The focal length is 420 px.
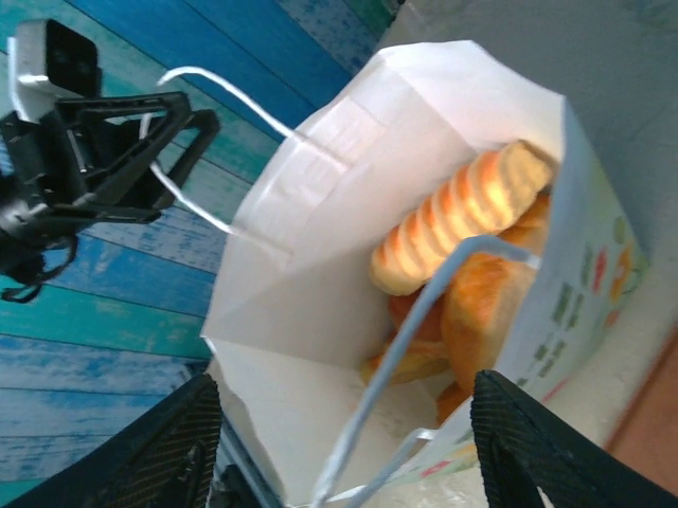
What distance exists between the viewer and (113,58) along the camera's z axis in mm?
492

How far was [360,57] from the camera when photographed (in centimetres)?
70.3

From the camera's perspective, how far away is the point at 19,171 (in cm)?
23.2

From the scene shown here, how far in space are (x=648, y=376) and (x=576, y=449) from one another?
32.4 cm

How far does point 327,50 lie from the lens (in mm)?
661

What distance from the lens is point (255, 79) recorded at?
1.994 ft

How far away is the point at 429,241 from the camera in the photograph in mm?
269

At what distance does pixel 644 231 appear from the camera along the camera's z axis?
1.125 feet

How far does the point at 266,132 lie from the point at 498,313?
0.51m

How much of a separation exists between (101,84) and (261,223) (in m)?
0.16

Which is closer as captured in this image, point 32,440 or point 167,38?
point 167,38

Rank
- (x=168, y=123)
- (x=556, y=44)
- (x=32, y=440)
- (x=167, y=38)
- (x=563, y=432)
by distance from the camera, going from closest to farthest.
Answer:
(x=563, y=432)
(x=168, y=123)
(x=556, y=44)
(x=167, y=38)
(x=32, y=440)

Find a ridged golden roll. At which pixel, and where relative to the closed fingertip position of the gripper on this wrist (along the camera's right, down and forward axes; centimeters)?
[456, 217], offset (7.0, -5.3, 15.7)

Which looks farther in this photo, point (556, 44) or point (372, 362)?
point (556, 44)

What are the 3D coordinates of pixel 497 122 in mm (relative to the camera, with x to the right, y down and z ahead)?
(93, -76, 242)

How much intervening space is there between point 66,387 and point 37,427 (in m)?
0.07

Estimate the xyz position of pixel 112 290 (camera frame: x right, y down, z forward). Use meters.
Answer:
(-0.328, 0.056, 0.598)

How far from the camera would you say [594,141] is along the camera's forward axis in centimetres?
39.0
